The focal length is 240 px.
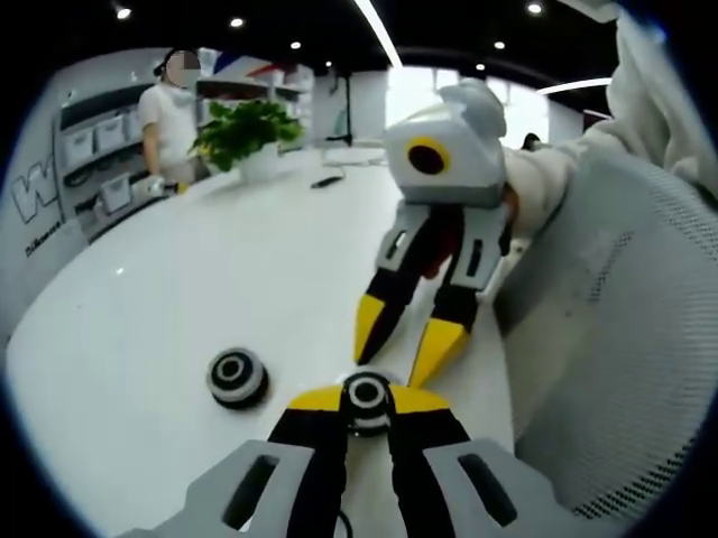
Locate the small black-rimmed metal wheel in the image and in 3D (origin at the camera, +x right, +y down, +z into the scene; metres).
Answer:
(368,398), at (0.003, 0.068, 0.118)

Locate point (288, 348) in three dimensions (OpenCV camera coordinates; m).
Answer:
(-0.057, 0.056, 0.170)

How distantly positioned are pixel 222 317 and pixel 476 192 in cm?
23.1

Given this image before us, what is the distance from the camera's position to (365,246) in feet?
0.987

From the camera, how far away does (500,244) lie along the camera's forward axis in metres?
0.134

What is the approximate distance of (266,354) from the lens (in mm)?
163

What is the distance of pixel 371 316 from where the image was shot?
15.5cm

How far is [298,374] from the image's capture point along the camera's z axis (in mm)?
150

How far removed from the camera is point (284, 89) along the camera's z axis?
269.4 cm

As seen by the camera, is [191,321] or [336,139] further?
[336,139]

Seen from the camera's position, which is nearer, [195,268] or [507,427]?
[507,427]

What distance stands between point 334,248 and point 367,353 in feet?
0.561

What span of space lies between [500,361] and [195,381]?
0.233m

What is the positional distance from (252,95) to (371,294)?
148.58 inches

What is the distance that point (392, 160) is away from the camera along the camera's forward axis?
141 mm

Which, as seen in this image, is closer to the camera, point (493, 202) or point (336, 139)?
point (493, 202)

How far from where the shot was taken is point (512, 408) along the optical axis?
12.0 centimetres

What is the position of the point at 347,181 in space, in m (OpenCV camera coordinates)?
(-0.045, -0.259, 0.628)
